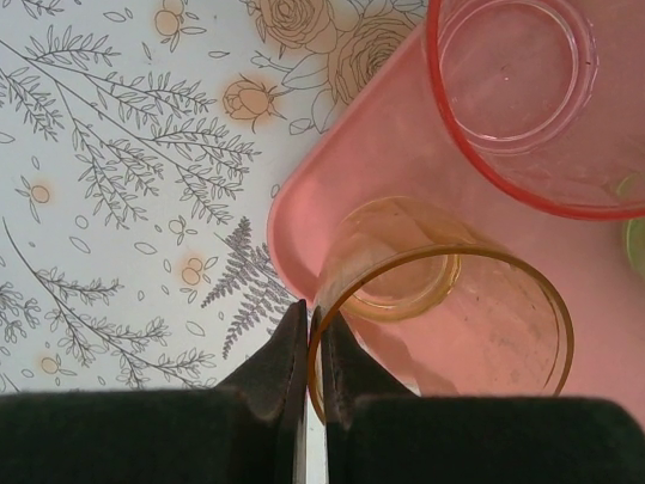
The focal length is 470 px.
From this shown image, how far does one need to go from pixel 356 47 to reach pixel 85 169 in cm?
13.1

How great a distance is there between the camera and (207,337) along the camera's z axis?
228 mm

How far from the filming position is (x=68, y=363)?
238 millimetres

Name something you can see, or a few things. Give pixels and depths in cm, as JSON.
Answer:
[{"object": "orange tumbler", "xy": [452, 318], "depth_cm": 20.8}, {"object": "pink tumbler", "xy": [560, 92], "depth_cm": 18.6}]

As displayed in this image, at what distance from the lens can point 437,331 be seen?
212 mm

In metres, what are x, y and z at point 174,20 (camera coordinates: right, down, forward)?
(-0.061, -0.091, 0.195)

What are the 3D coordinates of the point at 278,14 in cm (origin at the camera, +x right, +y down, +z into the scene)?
(-1.8, -9.1, 19.1)

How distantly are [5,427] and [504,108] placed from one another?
0.195m

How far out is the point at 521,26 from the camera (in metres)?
0.182

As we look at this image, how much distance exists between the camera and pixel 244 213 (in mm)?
212

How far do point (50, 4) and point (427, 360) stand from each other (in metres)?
0.224

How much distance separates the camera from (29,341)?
0.237m

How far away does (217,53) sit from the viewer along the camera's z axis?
196 mm

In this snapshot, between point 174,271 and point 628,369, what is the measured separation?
21.4cm

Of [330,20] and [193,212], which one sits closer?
[330,20]

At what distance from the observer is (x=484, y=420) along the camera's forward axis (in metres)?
0.033

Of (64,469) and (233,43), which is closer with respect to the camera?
(64,469)

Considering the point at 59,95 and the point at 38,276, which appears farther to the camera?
the point at 38,276
